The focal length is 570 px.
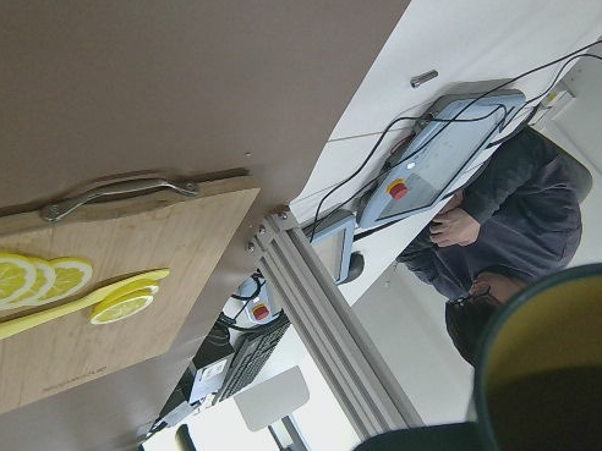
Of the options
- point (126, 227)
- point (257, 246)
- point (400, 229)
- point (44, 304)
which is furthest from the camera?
point (400, 229)

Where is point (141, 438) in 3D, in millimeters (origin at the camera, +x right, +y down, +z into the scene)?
(-305, 407, 1096)

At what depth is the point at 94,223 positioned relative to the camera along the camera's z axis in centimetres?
41.0

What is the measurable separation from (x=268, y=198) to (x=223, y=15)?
24.1cm

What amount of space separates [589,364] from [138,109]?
30.0cm

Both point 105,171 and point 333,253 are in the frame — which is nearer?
point 105,171

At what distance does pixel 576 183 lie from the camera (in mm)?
1482

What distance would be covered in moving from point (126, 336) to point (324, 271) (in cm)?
22.8

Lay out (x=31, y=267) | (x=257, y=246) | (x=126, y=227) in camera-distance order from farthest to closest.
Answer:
1. (x=257, y=246)
2. (x=126, y=227)
3. (x=31, y=267)

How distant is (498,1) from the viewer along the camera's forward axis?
696 mm

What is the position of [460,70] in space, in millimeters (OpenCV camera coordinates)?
(224, -218, 793)

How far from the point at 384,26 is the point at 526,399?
1.101ft

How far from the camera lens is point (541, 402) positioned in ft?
0.530

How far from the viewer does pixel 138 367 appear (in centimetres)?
76.4

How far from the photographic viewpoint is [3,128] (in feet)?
1.055

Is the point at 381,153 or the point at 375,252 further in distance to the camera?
the point at 375,252

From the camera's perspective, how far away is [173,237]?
48.7cm

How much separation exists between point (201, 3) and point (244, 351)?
1.047 m

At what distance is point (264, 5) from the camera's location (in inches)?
13.70

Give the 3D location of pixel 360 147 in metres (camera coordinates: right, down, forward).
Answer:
(0.086, -0.114, 0.826)

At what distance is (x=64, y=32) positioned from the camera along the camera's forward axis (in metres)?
0.291

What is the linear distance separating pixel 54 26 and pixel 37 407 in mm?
547
